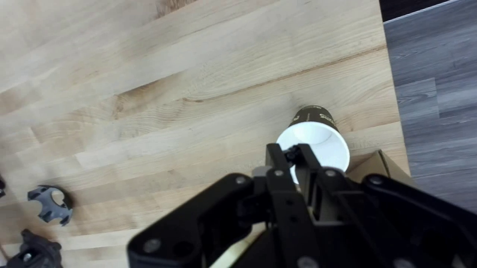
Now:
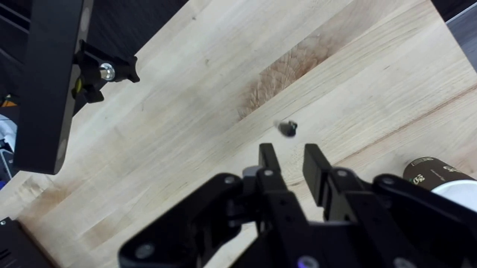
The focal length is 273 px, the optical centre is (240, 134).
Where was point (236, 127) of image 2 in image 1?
[153, 25]
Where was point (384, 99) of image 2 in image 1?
[296, 37]
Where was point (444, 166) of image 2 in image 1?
[323, 114]
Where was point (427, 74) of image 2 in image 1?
[341, 21]
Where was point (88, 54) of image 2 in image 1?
out of view
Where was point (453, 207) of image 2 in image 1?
on the gripper
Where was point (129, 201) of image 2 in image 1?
[38, 76]
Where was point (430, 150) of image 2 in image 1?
[323, 100]
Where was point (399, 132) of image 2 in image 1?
[301, 75]
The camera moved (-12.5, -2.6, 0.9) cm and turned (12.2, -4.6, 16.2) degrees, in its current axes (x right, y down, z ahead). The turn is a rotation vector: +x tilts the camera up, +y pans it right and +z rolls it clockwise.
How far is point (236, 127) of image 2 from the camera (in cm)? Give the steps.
Match in image 1: (153, 25)
Lens distortion: small
Corrected for the turn = (153, 25) rotated by (-12.2, 4.6, -16.2) degrees = (163, 112)
Shift in x = 163 − 236 = -73 px
Pixels from centre = 163 − 240 = -77 px
Depth = (focal length × move right − pixels from centre × move ahead) / shift = (273 × (-12.5) − (-77) × 0.9) / (-73) = (-3412.5 − (-69.3)) / (-73) = -3343.2 / (-73) = 45.8 cm
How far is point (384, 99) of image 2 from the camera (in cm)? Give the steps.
Match in image 1: (296, 37)
Lens distortion: small
Corrected for the turn = (296, 37) rotated by (-12.2, 4.6, -16.2) degrees = (295, 83)
Shift in x = 295 − 384 = -89 px
Pixels from centre = 295 − 240 = 55 px
Depth = (focal length × move right − pixels from centre × move ahead) / shift = (273 × (-12.5) − 55 × 0.9) / (-89) = (-3412.5 − 49.5) / (-89) = -3462 / (-89) = 38.9 cm
